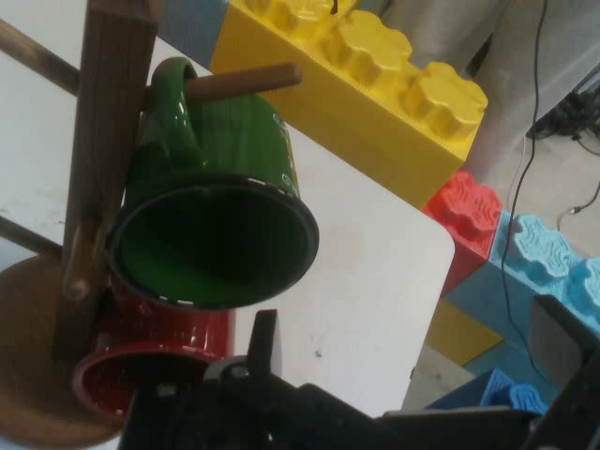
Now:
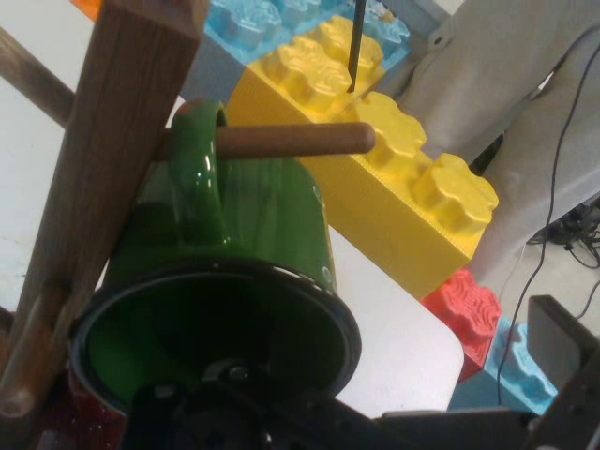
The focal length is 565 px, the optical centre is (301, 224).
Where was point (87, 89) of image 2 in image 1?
[87, 67]
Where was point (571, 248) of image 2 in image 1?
[578, 138]
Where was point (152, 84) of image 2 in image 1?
[131, 58]
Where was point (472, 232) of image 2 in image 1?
[465, 135]
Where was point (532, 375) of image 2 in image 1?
[535, 260]
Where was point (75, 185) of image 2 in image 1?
[90, 137]
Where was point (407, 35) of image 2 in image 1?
out of view
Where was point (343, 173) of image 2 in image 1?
[335, 95]
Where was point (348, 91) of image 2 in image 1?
[331, 12]
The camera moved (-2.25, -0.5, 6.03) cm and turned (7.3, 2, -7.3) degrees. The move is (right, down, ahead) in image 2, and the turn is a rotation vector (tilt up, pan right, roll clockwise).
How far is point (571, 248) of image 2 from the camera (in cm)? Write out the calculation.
In image 1: (578, 138)
Lens distortion: small
With the camera's turn undone = (578, 138) rotated by (-7.3, -2, 7.3) degrees = (556, 245)
Shift in x = 556 - 571 = -15 px
Pixels from centre = 556 - 301 = 255 px
Depth = (focal length * move right - pixels from centre * move ahead) / shift = (565 * (-2.25) - 255 * 6.03) / (-15) = (-1271.25 - 1537.65) / (-15) = -2808.9 / (-15) = 187.3 cm
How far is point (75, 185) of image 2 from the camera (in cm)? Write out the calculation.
In image 1: (90, 137)
Lens distortion: small
With the camera's turn undone = (90, 137) rotated by (-7.3, -2, 7.3) degrees = (79, 182)
Shift in x = 79 - 75 = 4 px, too small to triangulate
Depth: about 16.2 cm
